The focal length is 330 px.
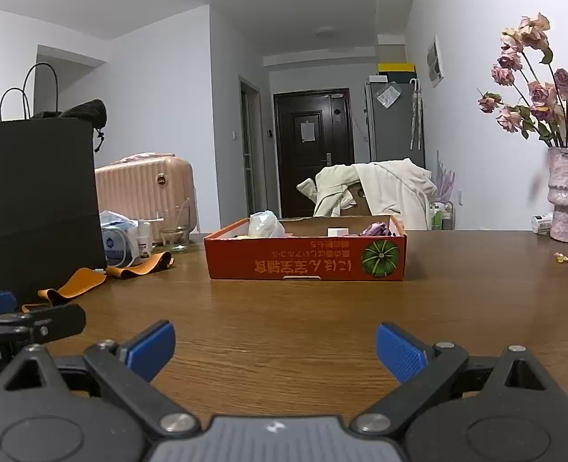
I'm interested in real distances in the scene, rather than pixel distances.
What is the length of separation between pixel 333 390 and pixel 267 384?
0.056 metres

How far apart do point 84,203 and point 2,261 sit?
0.689 feet

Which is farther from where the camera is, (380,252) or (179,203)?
(179,203)

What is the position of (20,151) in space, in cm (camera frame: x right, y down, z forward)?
(-44.6, -14.2, 42.4)

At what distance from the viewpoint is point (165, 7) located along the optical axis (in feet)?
8.557

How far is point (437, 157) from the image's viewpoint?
2.488m

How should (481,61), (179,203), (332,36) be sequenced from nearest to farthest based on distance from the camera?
(179,203)
(481,61)
(332,36)

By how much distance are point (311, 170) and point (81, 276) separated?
15.143 feet

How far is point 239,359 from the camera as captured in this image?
0.985 feet

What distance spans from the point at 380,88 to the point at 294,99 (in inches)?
82.61

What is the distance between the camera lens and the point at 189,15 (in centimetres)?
276.4

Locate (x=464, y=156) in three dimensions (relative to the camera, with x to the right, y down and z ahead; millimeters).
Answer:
(1089, -460, 1769)

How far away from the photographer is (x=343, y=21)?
3306 mm

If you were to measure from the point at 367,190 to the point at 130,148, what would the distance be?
107.34 inches

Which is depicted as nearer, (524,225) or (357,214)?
(524,225)

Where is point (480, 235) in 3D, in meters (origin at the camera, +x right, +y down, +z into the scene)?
(0.500, 0.005, 0.744)

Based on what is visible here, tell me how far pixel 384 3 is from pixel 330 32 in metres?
1.176

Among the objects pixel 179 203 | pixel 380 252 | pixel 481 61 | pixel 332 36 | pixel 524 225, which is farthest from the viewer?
pixel 332 36

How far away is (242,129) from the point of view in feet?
12.560

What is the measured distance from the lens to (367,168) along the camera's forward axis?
1372 mm

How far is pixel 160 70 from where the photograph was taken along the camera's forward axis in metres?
2.930

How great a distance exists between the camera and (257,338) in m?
0.342
